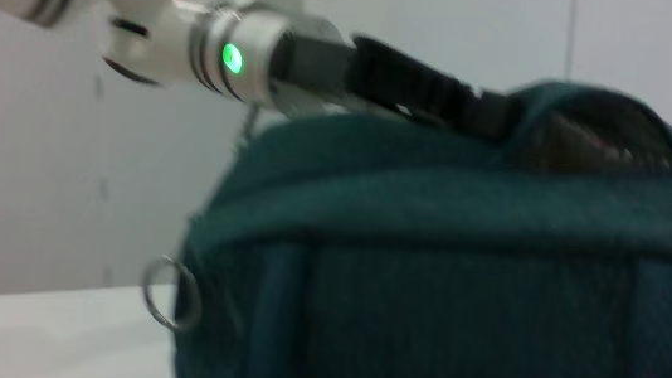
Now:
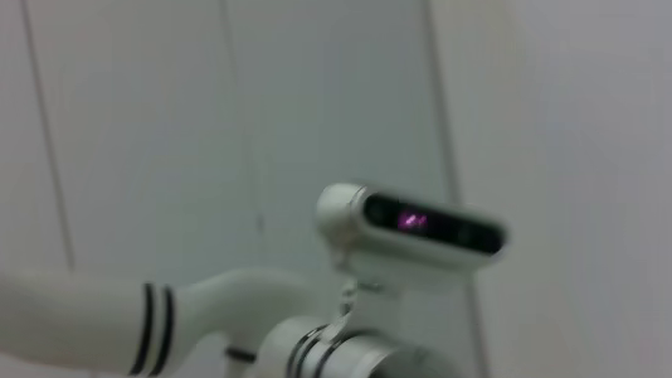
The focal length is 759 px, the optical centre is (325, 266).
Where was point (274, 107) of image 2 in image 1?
out of view
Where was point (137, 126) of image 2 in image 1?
out of view
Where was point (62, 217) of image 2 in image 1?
out of view
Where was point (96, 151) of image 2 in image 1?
out of view
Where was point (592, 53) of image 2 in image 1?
out of view
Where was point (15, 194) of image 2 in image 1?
out of view
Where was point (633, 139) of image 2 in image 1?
out of view
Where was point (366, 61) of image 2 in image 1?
out of view
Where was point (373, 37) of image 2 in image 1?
out of view
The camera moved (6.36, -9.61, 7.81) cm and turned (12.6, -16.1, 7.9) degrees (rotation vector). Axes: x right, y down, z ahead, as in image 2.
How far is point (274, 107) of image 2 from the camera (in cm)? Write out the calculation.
Same point in image 1: out of view, so can't triangulate
Depth by eye ≈ 139.2 cm
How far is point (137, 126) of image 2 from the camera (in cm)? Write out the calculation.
Same point in image 1: out of view, so can't triangulate
Depth by eye ≈ 138.8 cm
